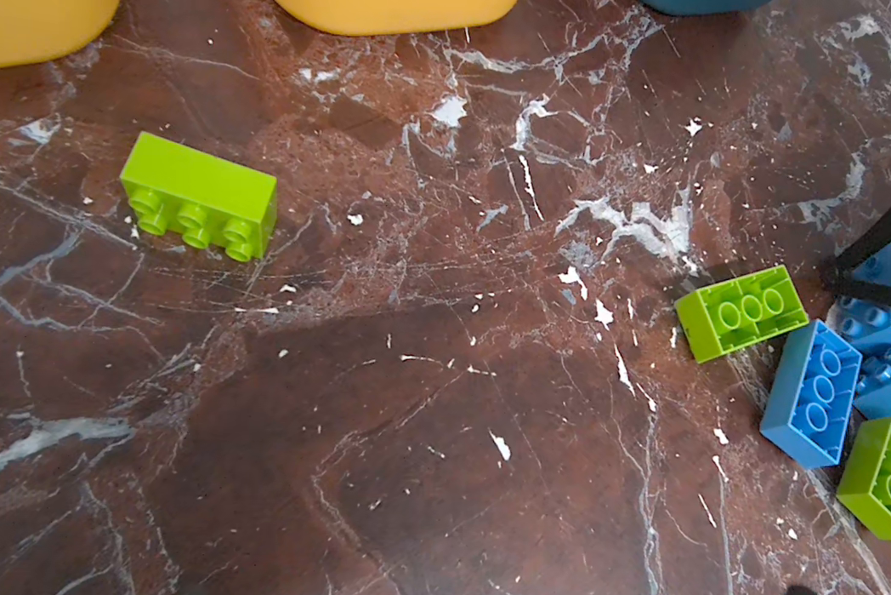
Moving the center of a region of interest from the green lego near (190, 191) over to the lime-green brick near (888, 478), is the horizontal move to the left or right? right
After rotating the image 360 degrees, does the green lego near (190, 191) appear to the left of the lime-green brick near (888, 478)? yes
